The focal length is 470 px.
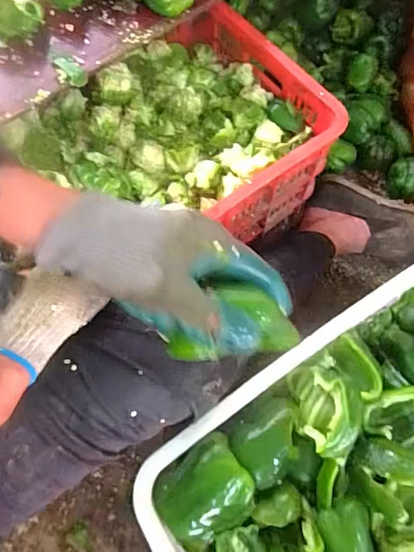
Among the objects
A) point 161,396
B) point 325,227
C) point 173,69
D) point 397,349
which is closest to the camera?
point 161,396

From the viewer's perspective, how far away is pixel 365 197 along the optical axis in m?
0.805

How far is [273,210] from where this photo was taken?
2.484ft

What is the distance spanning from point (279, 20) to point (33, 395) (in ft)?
2.909

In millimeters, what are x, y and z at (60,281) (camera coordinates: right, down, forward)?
(-133, 0, 434)

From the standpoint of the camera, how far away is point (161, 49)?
70.1 cm

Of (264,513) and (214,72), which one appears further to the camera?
(214,72)

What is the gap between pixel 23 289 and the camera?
0.422 meters

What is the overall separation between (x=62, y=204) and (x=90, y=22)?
398 millimetres

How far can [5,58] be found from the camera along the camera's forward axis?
55.0 cm

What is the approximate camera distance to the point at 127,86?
25.39 inches

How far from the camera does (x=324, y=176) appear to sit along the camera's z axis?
83.7 centimetres

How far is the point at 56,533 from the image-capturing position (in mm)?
712

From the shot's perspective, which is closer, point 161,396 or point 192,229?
point 192,229

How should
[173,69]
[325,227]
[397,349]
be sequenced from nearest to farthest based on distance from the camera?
[397,349] < [173,69] < [325,227]

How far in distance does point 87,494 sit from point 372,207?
24.66 inches

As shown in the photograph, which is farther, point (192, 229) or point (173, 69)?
point (173, 69)

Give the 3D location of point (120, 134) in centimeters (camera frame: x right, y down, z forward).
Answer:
(-12.3, -20.4, 64.8)

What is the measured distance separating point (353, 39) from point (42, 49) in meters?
0.620

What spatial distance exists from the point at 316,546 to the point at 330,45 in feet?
2.853

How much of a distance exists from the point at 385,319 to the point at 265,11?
0.752m

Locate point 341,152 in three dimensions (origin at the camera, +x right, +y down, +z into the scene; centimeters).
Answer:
(24.6, -23.3, 84.3)

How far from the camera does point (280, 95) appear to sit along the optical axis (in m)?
0.703
